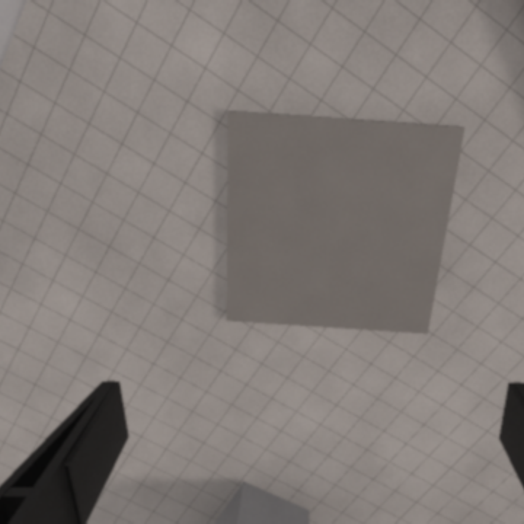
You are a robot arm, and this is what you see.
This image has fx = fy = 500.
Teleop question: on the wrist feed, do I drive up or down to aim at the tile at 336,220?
Go up.
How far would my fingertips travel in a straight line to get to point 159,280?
Point 159,280 is 9.3 centimetres away.
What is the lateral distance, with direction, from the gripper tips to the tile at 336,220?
About 0.8 centimetres to the right, I think.
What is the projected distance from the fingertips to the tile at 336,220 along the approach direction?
Approx. 7.3 centimetres.
